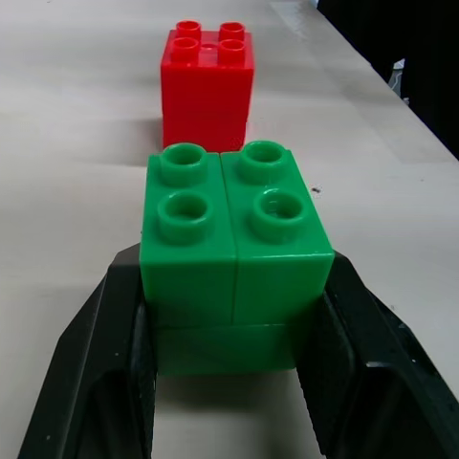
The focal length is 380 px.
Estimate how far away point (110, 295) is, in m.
0.071
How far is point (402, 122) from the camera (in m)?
0.166
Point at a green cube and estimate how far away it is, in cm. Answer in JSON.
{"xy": [285, 252], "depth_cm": 6.4}
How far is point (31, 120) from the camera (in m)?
0.157
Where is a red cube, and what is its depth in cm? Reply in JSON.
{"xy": [207, 66], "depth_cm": 11.8}
